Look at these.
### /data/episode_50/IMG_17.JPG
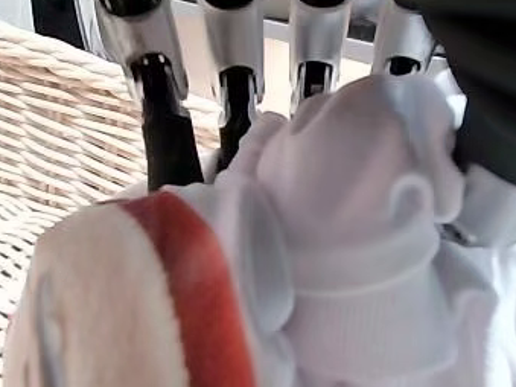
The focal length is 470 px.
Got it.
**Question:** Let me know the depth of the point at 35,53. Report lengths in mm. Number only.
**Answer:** 246

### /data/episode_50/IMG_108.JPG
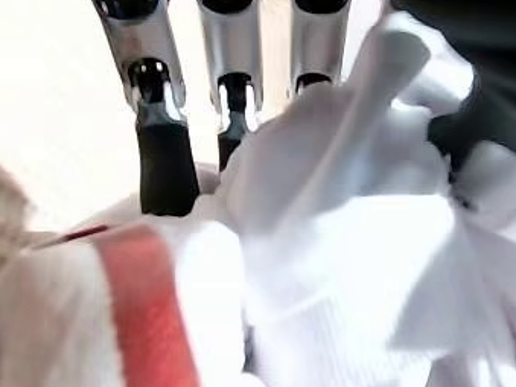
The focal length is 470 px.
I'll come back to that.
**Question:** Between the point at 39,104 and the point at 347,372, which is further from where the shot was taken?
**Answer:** point at 39,104

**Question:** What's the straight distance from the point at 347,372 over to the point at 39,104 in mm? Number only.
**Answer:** 191

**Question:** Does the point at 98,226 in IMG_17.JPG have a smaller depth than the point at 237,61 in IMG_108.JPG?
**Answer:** yes

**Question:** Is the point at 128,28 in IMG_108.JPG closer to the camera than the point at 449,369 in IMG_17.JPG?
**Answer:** no

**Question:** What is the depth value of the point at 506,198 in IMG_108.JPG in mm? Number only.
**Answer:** 88

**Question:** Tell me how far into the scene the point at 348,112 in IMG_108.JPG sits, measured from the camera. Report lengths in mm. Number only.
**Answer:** 90

